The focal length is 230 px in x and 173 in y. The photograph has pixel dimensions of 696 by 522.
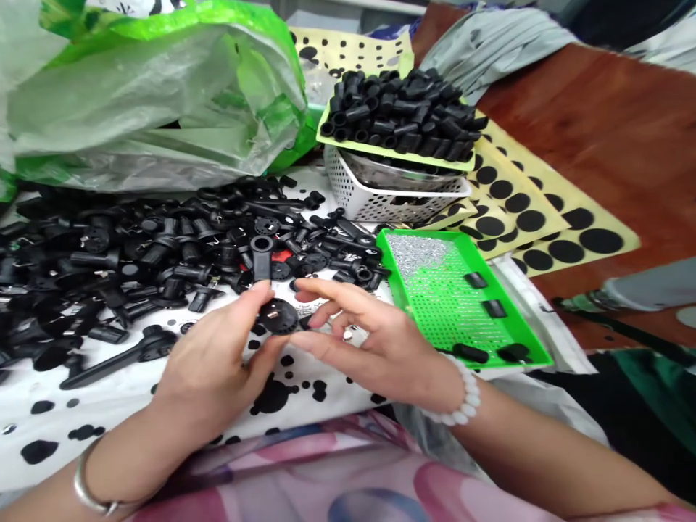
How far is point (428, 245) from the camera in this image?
15.64 inches

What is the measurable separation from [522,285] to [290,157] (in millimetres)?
447

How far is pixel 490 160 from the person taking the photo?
38.9 cm

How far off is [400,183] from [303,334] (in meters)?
0.312

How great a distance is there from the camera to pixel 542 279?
0.363 meters

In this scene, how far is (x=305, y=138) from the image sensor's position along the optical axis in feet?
1.250

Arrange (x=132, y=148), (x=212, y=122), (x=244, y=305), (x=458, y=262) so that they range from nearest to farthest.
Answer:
(x=244, y=305)
(x=132, y=148)
(x=212, y=122)
(x=458, y=262)

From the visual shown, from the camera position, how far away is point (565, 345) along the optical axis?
33.6cm

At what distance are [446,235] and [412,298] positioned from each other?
0.171m

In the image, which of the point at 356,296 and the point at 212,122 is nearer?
the point at 356,296

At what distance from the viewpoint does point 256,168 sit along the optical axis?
31.7 cm

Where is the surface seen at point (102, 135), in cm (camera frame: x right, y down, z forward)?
(-22.6, -15.5, 16.7)

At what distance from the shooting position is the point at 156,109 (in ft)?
0.551

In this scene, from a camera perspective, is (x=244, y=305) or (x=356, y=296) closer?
(x=244, y=305)

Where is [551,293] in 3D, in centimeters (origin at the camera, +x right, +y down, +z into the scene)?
(25.8, 5.7, 35.2)

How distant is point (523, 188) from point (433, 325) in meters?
0.269

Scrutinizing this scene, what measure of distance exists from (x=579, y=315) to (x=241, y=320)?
39.1 cm

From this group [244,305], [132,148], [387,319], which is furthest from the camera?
[132,148]

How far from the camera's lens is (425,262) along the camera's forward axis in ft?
1.229

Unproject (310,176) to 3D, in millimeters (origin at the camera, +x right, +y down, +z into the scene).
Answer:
(-78, -227, 448)

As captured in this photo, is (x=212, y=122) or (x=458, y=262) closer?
(x=212, y=122)

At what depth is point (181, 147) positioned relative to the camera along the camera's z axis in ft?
0.906

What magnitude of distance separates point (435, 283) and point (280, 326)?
0.253 metres
